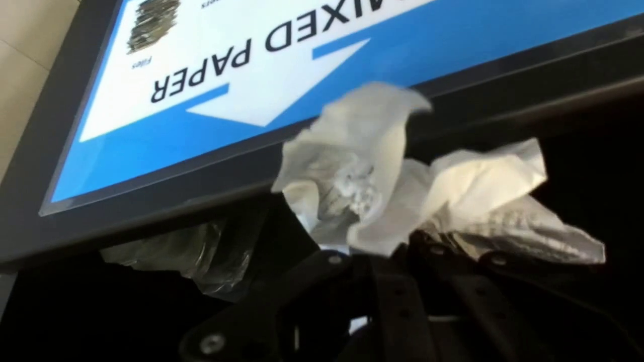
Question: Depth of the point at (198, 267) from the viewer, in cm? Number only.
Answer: 31.6

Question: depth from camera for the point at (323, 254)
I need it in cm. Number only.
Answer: 12.1

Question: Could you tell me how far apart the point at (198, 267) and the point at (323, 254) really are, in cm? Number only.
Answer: 22.8

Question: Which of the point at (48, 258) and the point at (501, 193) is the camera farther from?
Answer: point at (48, 258)

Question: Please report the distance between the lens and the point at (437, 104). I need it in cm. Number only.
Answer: 12.4

